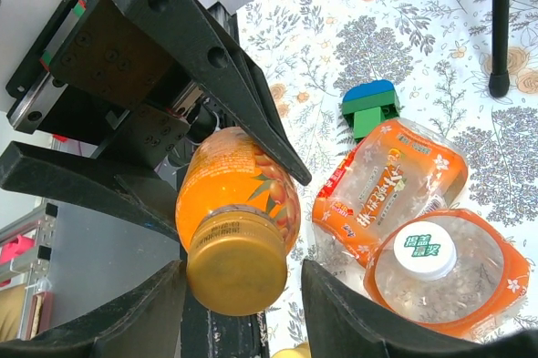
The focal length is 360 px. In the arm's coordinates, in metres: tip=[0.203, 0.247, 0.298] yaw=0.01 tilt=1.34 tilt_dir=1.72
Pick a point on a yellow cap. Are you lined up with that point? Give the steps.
Yellow cap: pixel (237, 254)
Going straight down, the gripper lands at: (243, 267)
Offset right in the picture ≈ 0.009 m
Offset up in the picture ≈ -0.001 m
Picture right, in the arm's axes = (cos(yaw), sin(yaw)) = (cos(0.01), sin(0.01)) = (1.000, 0.010)
Picture up, in the arm's axes = (-sin(yaw), cos(yaw)) = (-0.010, 1.000)
Move = offset right × picture right + offset up × picture up = 0.009 × (1.000, 0.010) + (-0.001) × (-0.010, 1.000) = (0.009, -0.001) m
Goal = tip + move = (0.203, 0.247) + (0.009, -0.001) = (0.212, 0.246) m
Distance to move = √(0.009² + (-0.001)²) = 0.009 m
Lined up (within 0.02 m)? 0.009 < 0.02, so yes
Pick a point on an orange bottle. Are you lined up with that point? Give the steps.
Orange bottle: pixel (237, 210)
Going straight down, the gripper lands at: (243, 267)
Offset right in the picture ≈ 0.004 m
Offset up in the picture ≈ 0.021 m
Picture right, in the arm's axes = (cos(yaw), sin(yaw)) = (cos(0.01), sin(0.01)) = (1.000, 0.010)
Picture up, in the arm's axes = (-sin(yaw), cos(yaw)) = (-0.010, 1.000)
Move = offset right × picture right + offset up × picture up = 0.004 × (1.000, 0.010) + 0.021 × (-0.010, 1.000) = (0.004, 0.021) m
Goal = tip + move = (0.203, 0.247) + (0.004, 0.021) = (0.207, 0.268) m
Distance to move = √(0.004² + 0.021²) = 0.021 m
Lined up (within 0.02 m)? 0.021 ≥ 0.02, so no
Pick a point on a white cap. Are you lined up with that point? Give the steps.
White cap: pixel (425, 251)
Going straight down, the gripper lands at: (243, 267)
Offset right in the picture ≈ 0.064 m
Offset up in the picture ≈ 0.020 m
Picture right, in the arm's axes = (cos(yaw), sin(yaw)) = (cos(0.01), sin(0.01)) = (1.000, 0.010)
Picture up, in the arm's axes = (-sin(yaw), cos(yaw)) = (-0.010, 1.000)
Move = offset right × picture right + offset up × picture up = 0.064 × (1.000, 0.010) + 0.020 × (-0.010, 1.000) = (0.064, 0.021) m
Goal = tip + move = (0.203, 0.247) + (0.064, 0.021) = (0.267, 0.268) m
Distance to move = √(0.064² + 0.021²) = 0.067 m
Lined up (within 0.02 m)? 0.067 ≥ 0.02, so no
